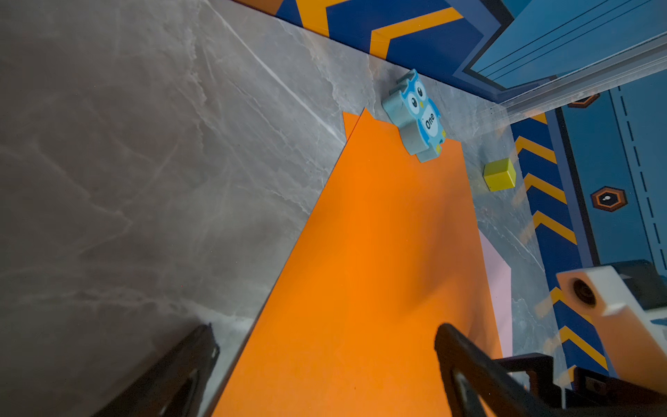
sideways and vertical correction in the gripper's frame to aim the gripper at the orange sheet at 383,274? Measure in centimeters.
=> right 4.2 cm and down 3.2 cm
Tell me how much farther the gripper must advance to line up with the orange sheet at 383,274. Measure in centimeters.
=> 6.9 cm
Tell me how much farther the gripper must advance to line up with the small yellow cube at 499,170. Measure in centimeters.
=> 24.8 cm
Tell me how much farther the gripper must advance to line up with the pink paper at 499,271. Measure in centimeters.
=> 18.5 cm
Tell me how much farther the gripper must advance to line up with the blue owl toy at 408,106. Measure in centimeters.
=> 14.9 cm
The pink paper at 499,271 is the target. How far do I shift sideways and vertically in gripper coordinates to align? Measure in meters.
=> right 0.238 m and down 0.133 m
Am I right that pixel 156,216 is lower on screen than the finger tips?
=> nope
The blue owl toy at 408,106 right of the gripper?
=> yep
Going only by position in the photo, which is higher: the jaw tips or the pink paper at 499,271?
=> the pink paper at 499,271
